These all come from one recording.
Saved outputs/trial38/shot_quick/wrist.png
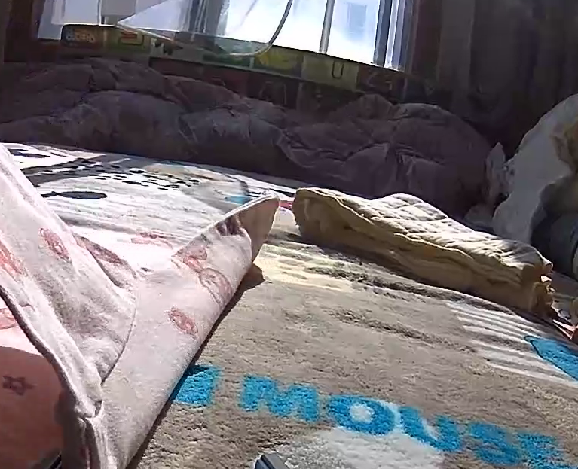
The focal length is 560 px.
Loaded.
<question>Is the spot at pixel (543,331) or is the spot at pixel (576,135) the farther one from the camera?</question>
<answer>The spot at pixel (576,135).</answer>
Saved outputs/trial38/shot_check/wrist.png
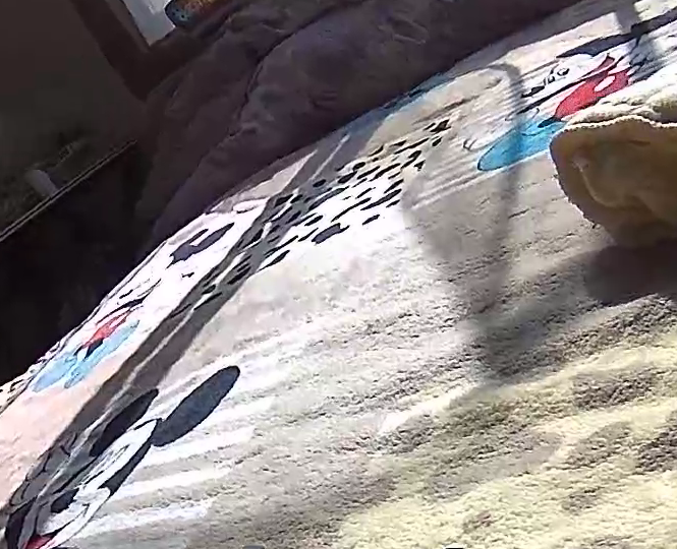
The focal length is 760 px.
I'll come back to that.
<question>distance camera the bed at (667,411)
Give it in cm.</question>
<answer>20 cm.</answer>
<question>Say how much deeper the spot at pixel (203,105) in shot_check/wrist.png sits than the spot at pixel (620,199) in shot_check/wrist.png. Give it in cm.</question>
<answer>128 cm.</answer>
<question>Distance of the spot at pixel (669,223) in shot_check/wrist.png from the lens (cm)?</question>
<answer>27 cm.</answer>
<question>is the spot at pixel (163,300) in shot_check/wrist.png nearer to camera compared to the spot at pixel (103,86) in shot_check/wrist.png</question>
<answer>Yes.</answer>
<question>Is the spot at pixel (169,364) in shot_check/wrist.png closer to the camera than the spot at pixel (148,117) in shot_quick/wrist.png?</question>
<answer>Yes.</answer>
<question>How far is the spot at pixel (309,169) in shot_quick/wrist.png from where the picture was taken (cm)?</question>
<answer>150 cm.</answer>
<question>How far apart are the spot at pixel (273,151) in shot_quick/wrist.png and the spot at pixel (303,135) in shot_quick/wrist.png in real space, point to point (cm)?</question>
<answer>13 cm.</answer>
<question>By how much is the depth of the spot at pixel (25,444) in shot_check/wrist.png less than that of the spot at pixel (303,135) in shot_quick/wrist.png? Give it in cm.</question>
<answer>100 cm.</answer>
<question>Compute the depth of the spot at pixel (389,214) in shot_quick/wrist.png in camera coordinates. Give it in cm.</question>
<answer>60 cm.</answer>
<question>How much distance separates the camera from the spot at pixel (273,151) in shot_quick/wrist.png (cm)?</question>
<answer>152 cm.</answer>
